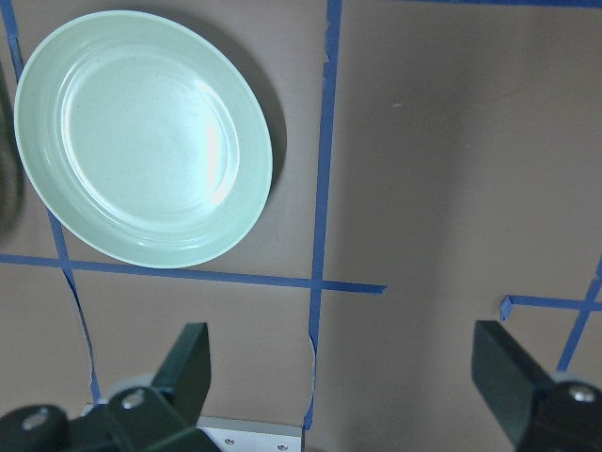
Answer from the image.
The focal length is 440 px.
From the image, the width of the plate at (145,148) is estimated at 20 cm.
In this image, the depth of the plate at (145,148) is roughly 35 cm.
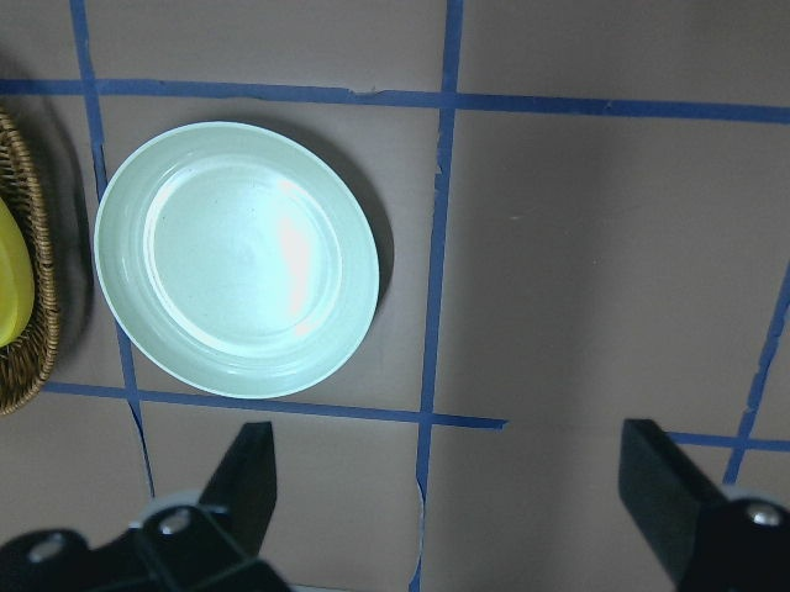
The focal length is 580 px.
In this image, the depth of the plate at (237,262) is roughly 41 cm.
